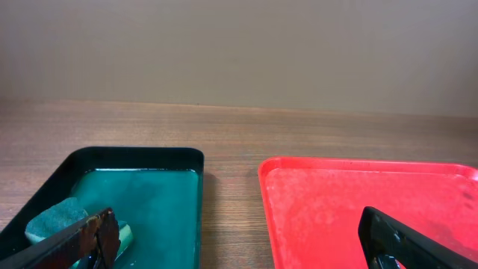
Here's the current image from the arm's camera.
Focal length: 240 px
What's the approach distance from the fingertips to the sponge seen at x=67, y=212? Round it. roughly 12 centimetres
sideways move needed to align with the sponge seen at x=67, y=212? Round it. left: 18 centimetres
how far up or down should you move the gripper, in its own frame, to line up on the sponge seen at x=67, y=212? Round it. down: 12 centimetres
